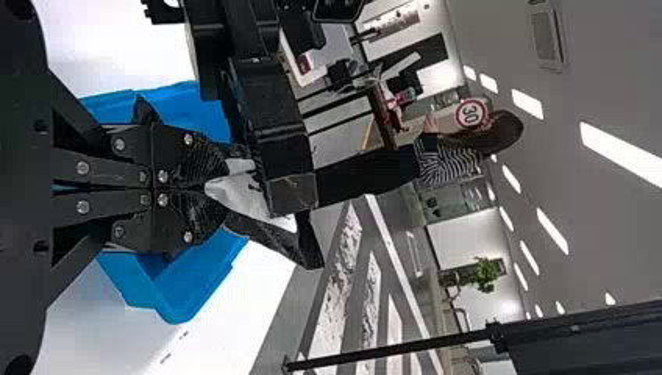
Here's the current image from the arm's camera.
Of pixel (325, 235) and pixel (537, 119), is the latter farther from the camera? yes
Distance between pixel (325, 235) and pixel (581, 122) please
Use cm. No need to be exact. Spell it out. two hundred ninety-two centimetres
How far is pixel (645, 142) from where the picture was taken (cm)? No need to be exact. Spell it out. two hundred seventy-seven centimetres
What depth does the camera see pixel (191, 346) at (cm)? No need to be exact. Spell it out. forty-three centimetres
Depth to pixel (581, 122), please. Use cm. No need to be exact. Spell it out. three hundred fifty-two centimetres
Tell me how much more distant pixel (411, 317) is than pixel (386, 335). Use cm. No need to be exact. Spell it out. one hundred forty-eight centimetres
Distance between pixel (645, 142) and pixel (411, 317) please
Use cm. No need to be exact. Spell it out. three hundred sixty-nine centimetres
